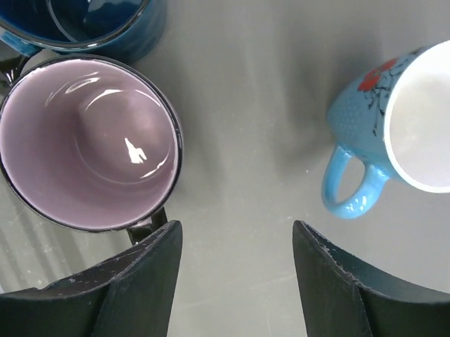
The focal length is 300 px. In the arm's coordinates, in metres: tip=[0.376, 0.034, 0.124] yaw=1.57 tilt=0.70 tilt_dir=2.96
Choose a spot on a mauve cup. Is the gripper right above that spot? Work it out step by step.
Mauve cup: pixel (92, 143)
Spot straight below the gripper: (219, 186)
Error right in the image ≈ -0.096 m
Error up in the image ≈ 0.037 m
Image right, in the arm's axes = (cos(yaw), sin(yaw)) = (cos(1.57), sin(1.57)) = (0.001, 1.000)
Image up, in the arm's axes = (-sin(yaw), cos(yaw)) = (-1.000, 0.001)
Move = error right × image right + error up × image up = -0.096 × (0.001, 1.000) + 0.037 × (-1.000, 0.001) = (-0.037, -0.096) m
Target = tip + move = (0.376, 0.034) + (-0.037, -0.096) = (0.339, -0.062) m
Length of the move = √((-0.037)² + (-0.096)²) = 0.103 m
Lined up (within 0.02 m)? 0.103 ≥ 0.02, so no
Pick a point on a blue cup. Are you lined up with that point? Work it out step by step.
Blue cup: pixel (139, 22)
Spot straight below the gripper: (219, 186)
Error right in the image ≈ -0.045 m
Error up in the image ≈ 0.100 m
Image right, in the arm's axes = (cos(yaw), sin(yaw)) = (cos(1.57), sin(1.57)) = (0.001, 1.000)
Image up, in the arm's axes = (-sin(yaw), cos(yaw)) = (-1.000, 0.001)
Move = error right × image right + error up × image up = -0.045 × (0.001, 1.000) + 0.100 × (-1.000, 0.001) = (-0.100, -0.045) m
Target = tip + move = (0.376, 0.034) + (-0.100, -0.045) = (0.276, -0.011) m
Length of the move = √((-0.100)² + (-0.045)²) = 0.110 m
Lined up (within 0.02 m)? 0.110 ≥ 0.02, so no
